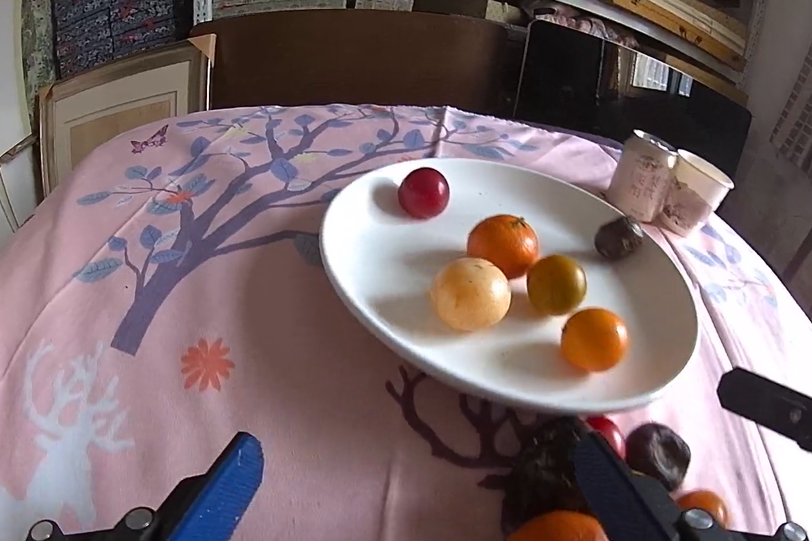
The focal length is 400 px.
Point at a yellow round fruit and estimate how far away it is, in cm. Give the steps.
Position in the image: (472, 295)
Opposite edges: (432, 304), (507, 282)
Size in pixels = √((507 − 432)² + (304 − 282)²) = 78 px
Actual size ≈ 4.1 cm
Distance from the camera = focal length × actual size ÷ size in pixels = 400 × 4.1 ÷ 78 = 21.0 cm
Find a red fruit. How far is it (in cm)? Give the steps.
Position in the image: (425, 188)
Opposite edges: (406, 212), (442, 175)
Size in pixels = √((442 − 406)² + (212 − 175)²) = 52 px
Actual size ≈ 3.8 cm
Distance from the camera = focal length × actual size ÷ size in pixels = 400 × 3.8 ÷ 52 = 29.2 cm
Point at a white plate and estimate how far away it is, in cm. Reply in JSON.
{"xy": [382, 258], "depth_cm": 25.1}
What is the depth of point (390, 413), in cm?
18.2
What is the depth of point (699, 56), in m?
0.85
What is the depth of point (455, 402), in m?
0.19
